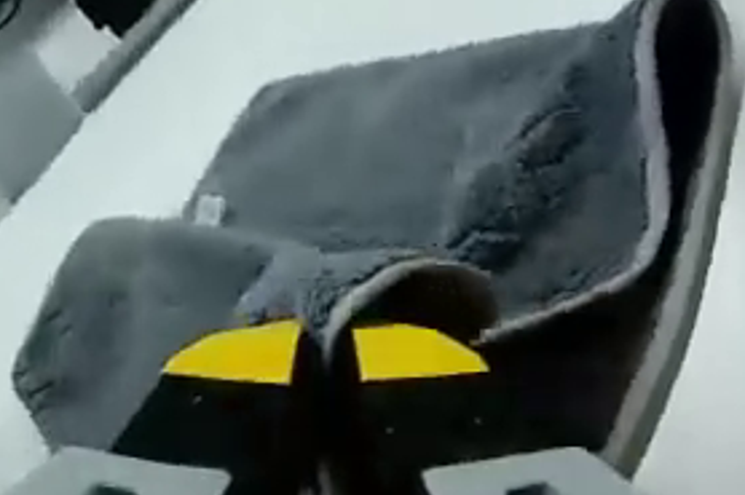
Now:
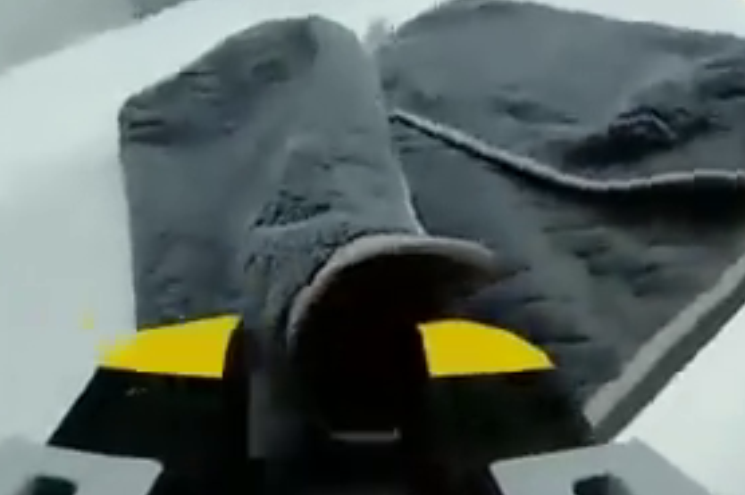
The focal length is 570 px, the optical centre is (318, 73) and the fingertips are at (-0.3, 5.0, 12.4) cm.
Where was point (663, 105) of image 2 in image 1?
[498, 201]
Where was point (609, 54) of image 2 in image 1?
[430, 116]
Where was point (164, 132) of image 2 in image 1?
[59, 387]
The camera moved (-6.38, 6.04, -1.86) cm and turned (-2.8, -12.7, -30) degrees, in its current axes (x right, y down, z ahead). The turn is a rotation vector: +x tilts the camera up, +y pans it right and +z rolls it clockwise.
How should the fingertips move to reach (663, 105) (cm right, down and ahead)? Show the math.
Match in image 1: (498, 201)
Lens distortion: noticeable, but triangulation still works here
Corrected for the turn = (498, 201) rotated by (2.8, 12.7, 30) degrees = (548, 294)
Shift in y = 294 - 105 = 189 px
Pixels from centre = 294 - 73 = 221 px
Depth = (focal length * move down - pixels from centre * move ahead) / shift = (570 * 6.04 - 221 * (-1.86)) / 189 = (3442.8 - (-411.06)) / 189 = 3853.86 / 189 = 20.4 cm
Right of the camera ≈ 14.3 cm
Down from the camera ≈ 1.3 cm
Offset = (right, down, depth) - fingertips = (14.3, 1.3, 20.4) - (-0.3, 5.0, 12.4) = (14.6, -3.7, 8.0) cm
Between the fingers? no
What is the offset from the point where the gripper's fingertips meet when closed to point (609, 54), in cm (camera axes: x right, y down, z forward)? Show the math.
Match in image 1: (430, 116)
Lens distortion: noticeable, but triangulation still works here
Corrected for the turn = (430, 116) rotated by (2.8, 12.7, 30) degrees = (530, 178)
Shift in y = 178 - 54 = 124 px
Pixels from centre = 178 - 73 = 105 px
Depth = (focal length * move down - pixels from centre * move ahead) / shift = (570 * 6.04 - 105 * (-1.86)) / 124 = (3442.8 - (-195.3)) / 124 = 3638.1 / 124 = 29.3 cm
Right of the camera ≈ 16.5 cm
Down from the camera ≈ -1.1 cm
Offset = (right, down, depth) - fingertips = (16.5, -1.1, 29.3) - (-0.3, 5.0, 12.4) = (16.8, -6.1, 16.9) cm
Between the fingers? no
